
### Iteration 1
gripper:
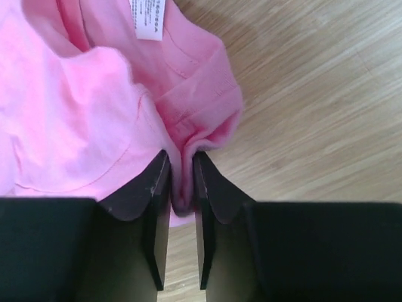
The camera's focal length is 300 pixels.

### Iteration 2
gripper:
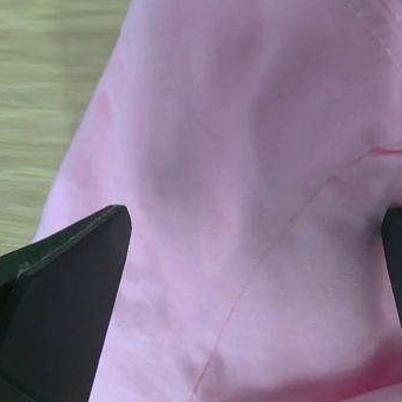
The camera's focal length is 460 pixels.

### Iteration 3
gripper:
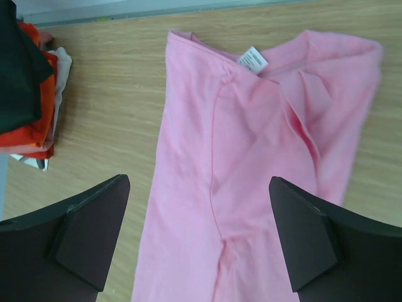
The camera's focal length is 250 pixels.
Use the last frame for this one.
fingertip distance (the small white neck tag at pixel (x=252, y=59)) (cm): 19
